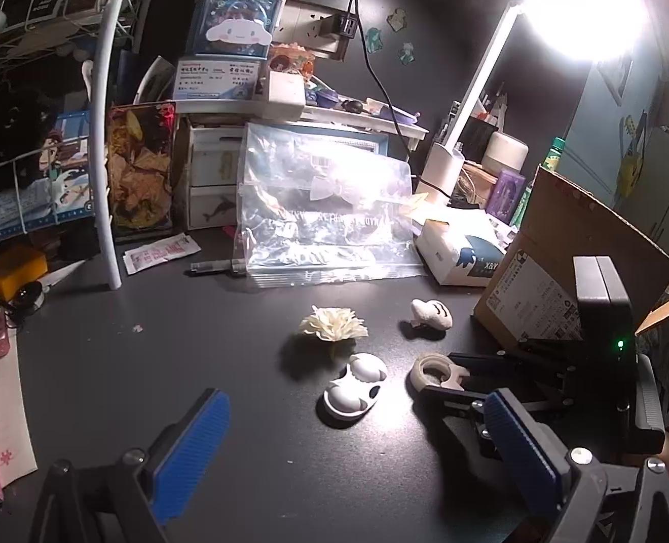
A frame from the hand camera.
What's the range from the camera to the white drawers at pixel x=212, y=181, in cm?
Approximately 32.9cm.

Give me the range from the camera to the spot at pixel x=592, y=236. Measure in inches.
About 7.3in.

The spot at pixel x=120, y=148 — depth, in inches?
10.0in, roughly.

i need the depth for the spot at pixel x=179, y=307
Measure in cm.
The camera is 24.6cm from the spot at pixel x=179, y=307.

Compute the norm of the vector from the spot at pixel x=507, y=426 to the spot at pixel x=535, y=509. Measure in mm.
I get 33mm.

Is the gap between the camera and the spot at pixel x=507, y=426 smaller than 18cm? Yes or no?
Yes.

